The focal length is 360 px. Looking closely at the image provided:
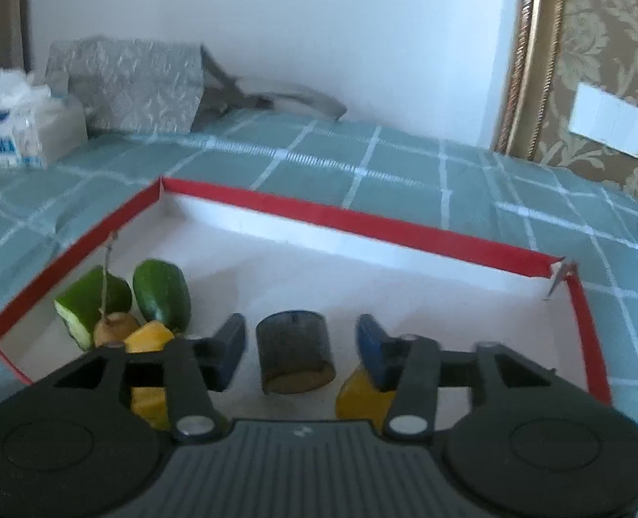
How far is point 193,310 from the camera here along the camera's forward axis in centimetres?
20.7

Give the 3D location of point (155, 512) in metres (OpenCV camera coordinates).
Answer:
(-0.021, 0.035, 0.037)

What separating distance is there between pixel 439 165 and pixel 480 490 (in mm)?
420

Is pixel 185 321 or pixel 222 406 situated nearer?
pixel 222 406

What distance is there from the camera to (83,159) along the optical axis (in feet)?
1.197

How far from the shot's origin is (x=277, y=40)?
1.997ft

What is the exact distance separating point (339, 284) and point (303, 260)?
3.3 centimetres

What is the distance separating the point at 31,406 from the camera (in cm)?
5.0

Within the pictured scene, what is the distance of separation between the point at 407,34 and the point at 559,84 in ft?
0.935

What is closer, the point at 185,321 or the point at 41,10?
the point at 185,321

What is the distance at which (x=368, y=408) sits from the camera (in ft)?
0.429

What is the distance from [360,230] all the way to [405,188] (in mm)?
137

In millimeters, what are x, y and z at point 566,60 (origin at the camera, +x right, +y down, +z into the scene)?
(408, -309, 419)

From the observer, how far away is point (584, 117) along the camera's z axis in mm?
462

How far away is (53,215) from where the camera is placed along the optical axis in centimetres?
26.9

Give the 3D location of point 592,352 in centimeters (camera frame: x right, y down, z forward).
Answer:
(15.6, 5.6, 15.8)

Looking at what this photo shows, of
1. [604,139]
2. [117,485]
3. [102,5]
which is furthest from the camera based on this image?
[102,5]

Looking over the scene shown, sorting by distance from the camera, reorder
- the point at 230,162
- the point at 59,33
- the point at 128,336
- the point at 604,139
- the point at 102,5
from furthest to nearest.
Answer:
1. the point at 59,33
2. the point at 102,5
3. the point at 604,139
4. the point at 230,162
5. the point at 128,336

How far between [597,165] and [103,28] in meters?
1.129

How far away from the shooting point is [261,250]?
256 mm

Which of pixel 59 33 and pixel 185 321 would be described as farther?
pixel 59 33

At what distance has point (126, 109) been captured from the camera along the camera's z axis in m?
0.408

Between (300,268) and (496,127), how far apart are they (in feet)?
1.537
